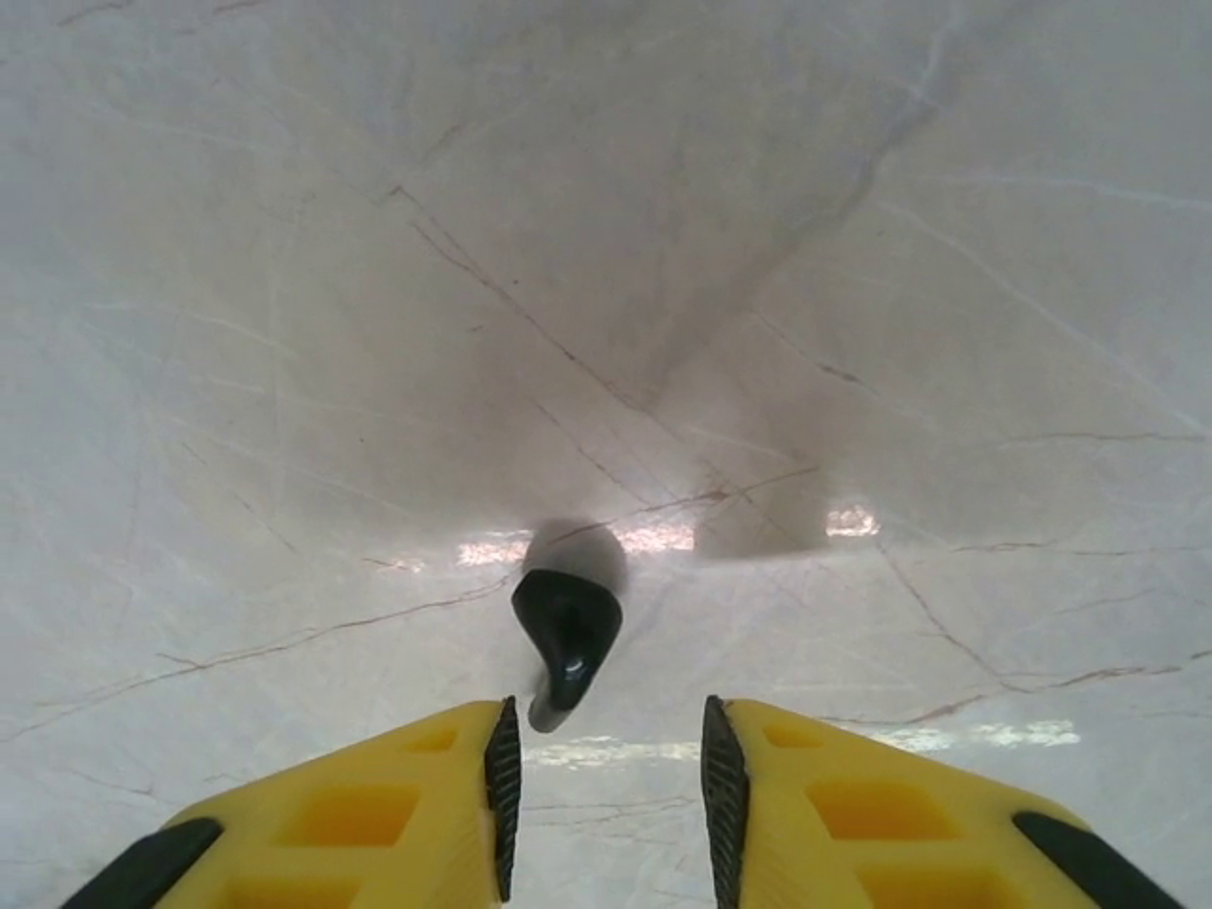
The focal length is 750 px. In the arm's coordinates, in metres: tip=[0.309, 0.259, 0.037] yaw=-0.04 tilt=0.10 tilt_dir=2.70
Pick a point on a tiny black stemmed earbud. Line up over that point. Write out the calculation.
Tiny black stemmed earbud: at (565, 635)
Where the gripper would land: (619, 642)
Offset right in the image ≈ -0.007 m
Offset up in the image ≈ 0.003 m
Image right, in the arm's axes = (cos(yaw), sin(yaw)) = (cos(-0.04), sin(-0.04)) = (0.999, -0.040)
Image up, in the arm's axes = (-sin(yaw), cos(yaw)) = (0.040, 0.999)
Move = offset right * image right + offset up * image up = -0.007 * (0.999, -0.040) + 0.003 * (0.040, 0.999) = (-0.007, 0.003) m
Target = tip + move = (0.309, 0.259) + (-0.007, 0.003) = (0.302, 0.262) m
Distance to move = sqrt((-0.007)^2 + 0.003^2) = 0.008 m
Lined up before the move (within 0.02 m)? 0.008 < 0.02, so yes
